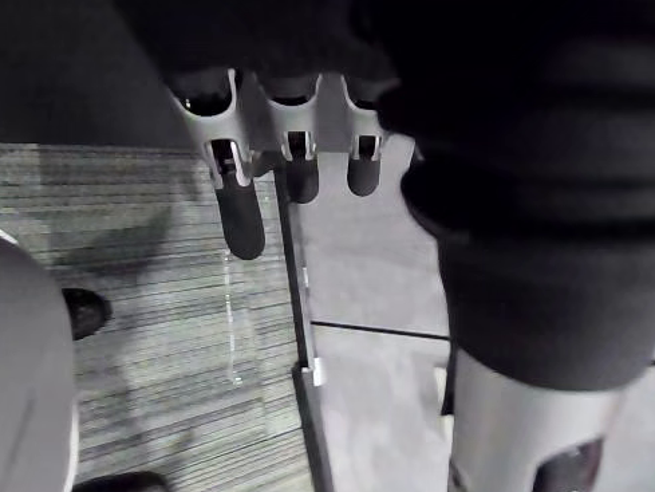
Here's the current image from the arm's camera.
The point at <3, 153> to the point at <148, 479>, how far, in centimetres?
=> 42.3
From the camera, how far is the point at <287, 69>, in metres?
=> 0.088
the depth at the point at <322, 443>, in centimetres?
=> 62.1
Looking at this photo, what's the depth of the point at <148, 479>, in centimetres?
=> 53.3
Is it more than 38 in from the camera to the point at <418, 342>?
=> no
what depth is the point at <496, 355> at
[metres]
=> 0.068
